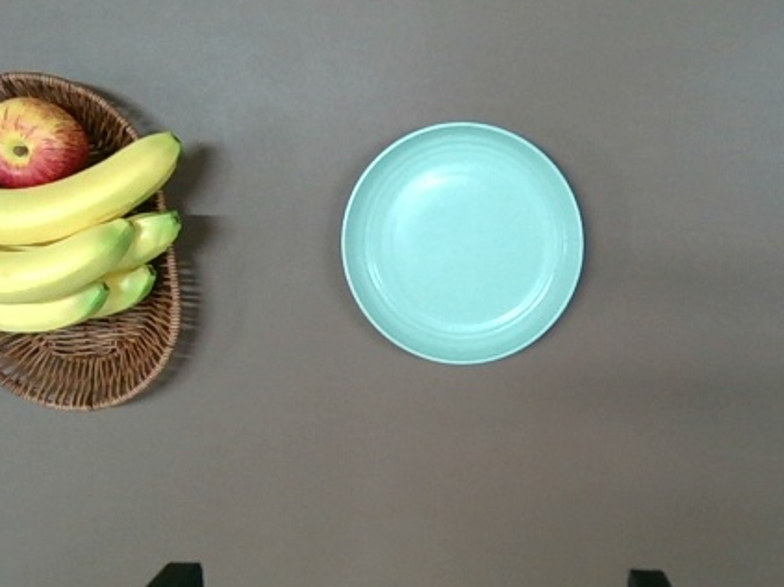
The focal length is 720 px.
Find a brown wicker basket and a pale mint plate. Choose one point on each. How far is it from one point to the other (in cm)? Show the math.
Brown wicker basket: at (67, 369), depth ~ 63.6 cm
Pale mint plate: at (460, 243), depth ~ 61.0 cm
Difference across the image ~ 36.6 cm
Depth difference = 63.6 - 61.0 = 2.6 cm
Distance = sqrt(difference across the image**2 + depth difference**2) = sqrt(36.6**2 + 2.6**2) = 36.7 cm
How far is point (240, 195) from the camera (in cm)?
60.9
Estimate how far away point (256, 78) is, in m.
0.59
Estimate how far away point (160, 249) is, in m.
0.57
